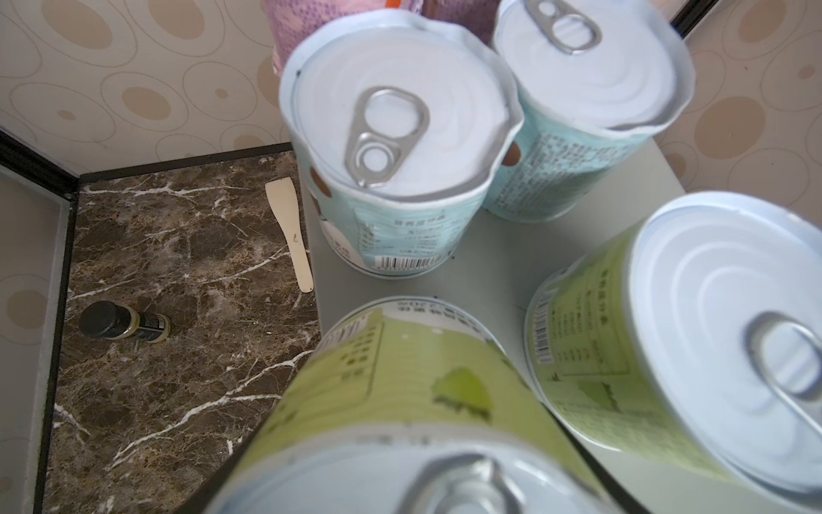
- lateral move to align with the can @ (674, 329) (centimeters; use signs: + is right): 7.0
- the small dark-capped bottle @ (109, 320) left or right of hand: left
- lens-to-small dark-capped bottle @ (109, 320) distance (centimeters): 34.4
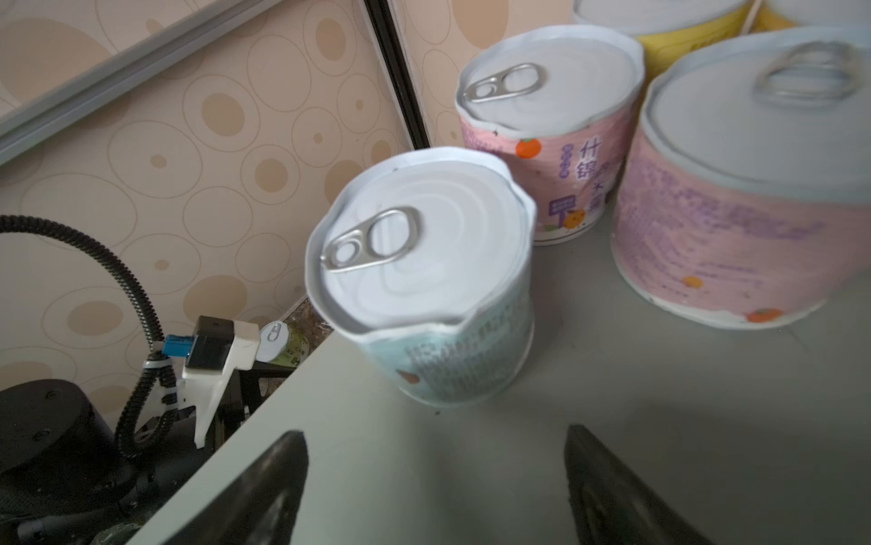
- lateral move to align with the yellow can @ (672, 27) (centimeters; use signs: + is right): 9.9
- lens-to-yellow can @ (672, 27) distance (centimeters): 12.4
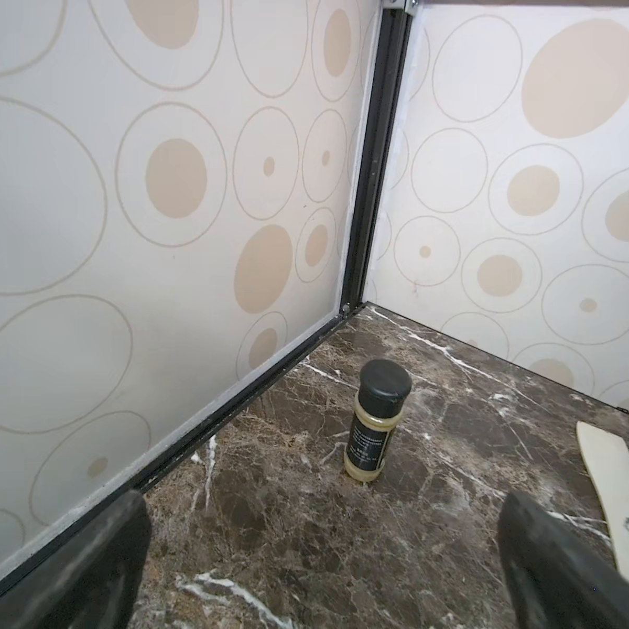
- lateral move to align with the marble @ (282, 544) (centimeters; use signs: + is right): -2.8
- lens-to-marble @ (282, 544) distance (centimeters): 26.9
